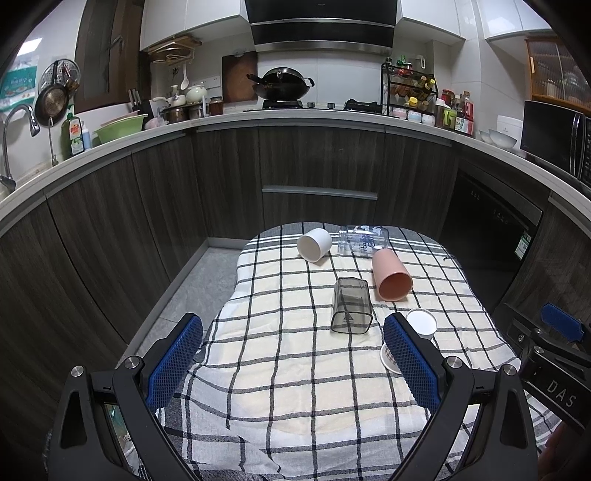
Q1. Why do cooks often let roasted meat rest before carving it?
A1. Resting helps the meat keep more of its juices when it is cut.

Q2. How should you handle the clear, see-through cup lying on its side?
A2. Grip it gently and lift slowly

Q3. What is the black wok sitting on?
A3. The black wok is sitting on the stove.

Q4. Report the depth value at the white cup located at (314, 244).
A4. 51.2 centimetres

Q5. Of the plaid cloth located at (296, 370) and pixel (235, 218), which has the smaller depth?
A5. The plaid cloth located at (296, 370)

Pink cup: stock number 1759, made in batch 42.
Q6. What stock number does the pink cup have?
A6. The pink cup's stock number is 1759.

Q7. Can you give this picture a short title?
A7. Tipped cups in a curved kitchen

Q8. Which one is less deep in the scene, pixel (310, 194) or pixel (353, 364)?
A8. Pixel (353, 364)

